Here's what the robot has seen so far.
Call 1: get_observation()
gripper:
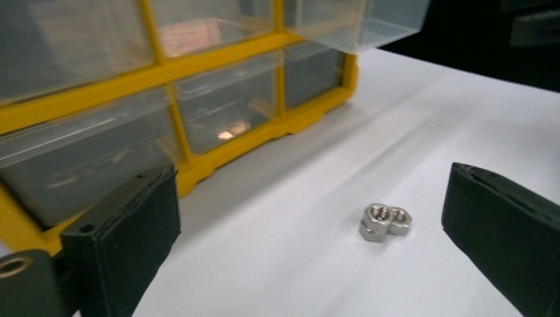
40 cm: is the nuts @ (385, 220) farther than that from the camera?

No.

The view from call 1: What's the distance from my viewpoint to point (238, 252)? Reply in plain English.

Close to 22.5 cm.

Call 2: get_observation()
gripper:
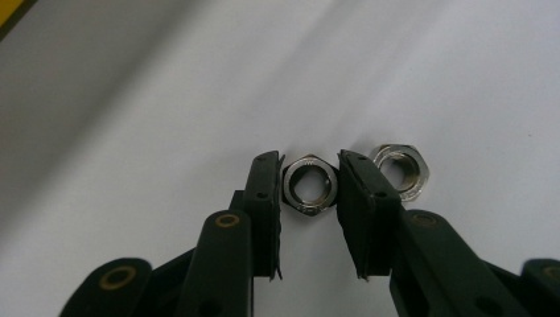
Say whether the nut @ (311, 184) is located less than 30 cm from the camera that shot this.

Yes.

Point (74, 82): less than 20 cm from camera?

Yes.

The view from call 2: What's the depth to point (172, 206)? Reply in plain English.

It's 11.6 cm away.

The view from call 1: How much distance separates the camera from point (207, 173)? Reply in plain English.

28.2 cm or so.

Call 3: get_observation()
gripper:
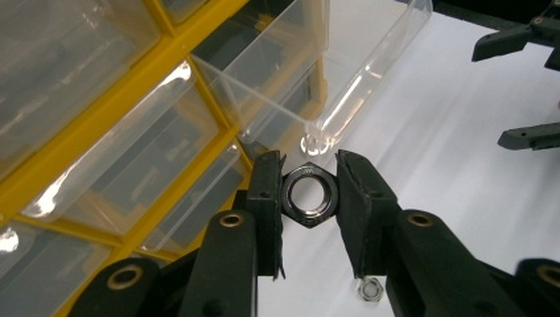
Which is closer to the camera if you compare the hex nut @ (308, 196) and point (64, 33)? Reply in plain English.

Point (64, 33) is nearer.

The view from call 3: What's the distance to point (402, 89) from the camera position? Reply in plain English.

Around 37.7 cm.

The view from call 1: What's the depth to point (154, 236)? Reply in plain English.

Estimated at 7.8 cm.

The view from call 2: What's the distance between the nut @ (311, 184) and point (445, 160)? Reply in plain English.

Somewhere around 5.8 cm.

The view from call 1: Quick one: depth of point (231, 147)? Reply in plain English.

Roughly 29.7 cm from the viewpoint.

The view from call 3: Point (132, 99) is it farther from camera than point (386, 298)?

No.

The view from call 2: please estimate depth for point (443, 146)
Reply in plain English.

That's 11.6 cm.

